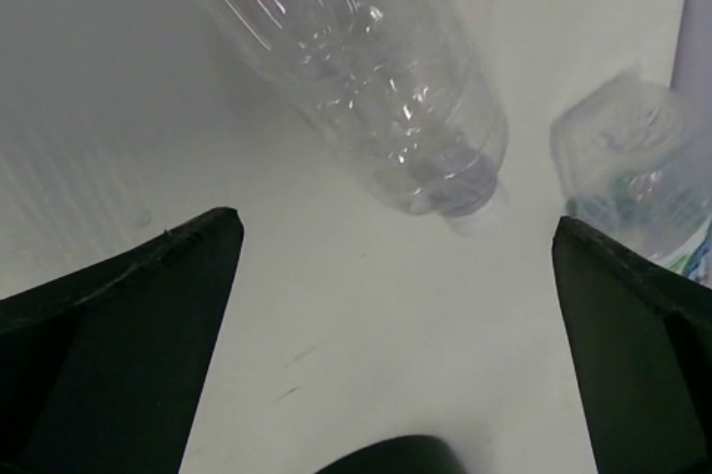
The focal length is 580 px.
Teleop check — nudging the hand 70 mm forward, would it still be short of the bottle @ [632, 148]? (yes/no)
yes
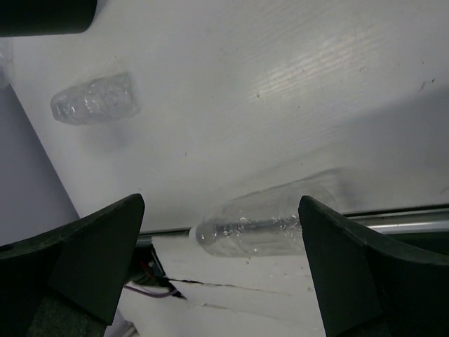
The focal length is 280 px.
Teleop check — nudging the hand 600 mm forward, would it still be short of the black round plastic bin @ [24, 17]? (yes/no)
no
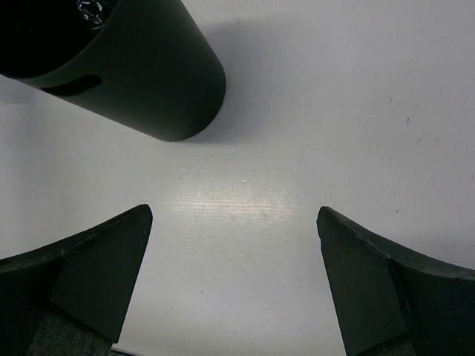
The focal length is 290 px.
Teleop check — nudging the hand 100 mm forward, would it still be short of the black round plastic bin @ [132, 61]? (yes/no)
yes
